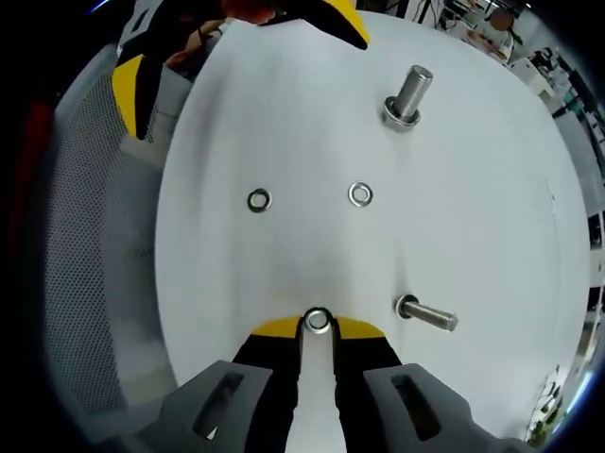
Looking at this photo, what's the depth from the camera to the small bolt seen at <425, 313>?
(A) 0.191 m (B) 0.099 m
(B)
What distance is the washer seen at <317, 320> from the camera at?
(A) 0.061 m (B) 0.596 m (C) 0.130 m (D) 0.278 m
(C)
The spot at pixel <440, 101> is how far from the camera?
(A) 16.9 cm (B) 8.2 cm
(A)
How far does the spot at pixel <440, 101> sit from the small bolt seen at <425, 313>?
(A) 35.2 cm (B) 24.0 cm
(B)
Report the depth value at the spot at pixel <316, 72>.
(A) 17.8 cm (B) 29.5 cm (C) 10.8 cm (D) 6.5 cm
(A)
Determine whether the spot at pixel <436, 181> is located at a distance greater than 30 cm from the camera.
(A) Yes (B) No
(B)
